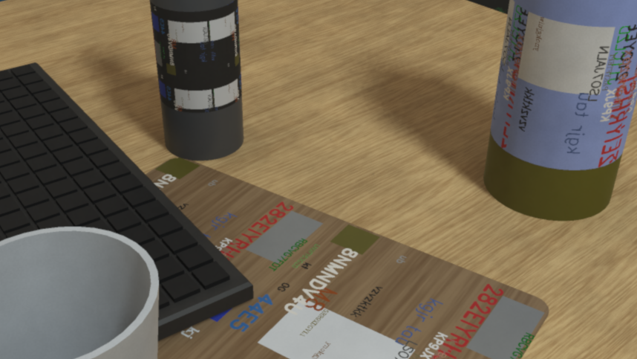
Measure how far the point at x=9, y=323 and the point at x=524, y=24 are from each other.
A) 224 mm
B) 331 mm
B)
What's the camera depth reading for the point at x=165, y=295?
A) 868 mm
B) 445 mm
B)
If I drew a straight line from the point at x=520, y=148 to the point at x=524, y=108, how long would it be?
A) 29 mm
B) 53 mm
A)
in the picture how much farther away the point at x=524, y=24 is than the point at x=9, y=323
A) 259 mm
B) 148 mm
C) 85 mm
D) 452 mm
B)
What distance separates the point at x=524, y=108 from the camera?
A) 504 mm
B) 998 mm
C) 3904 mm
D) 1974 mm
A)
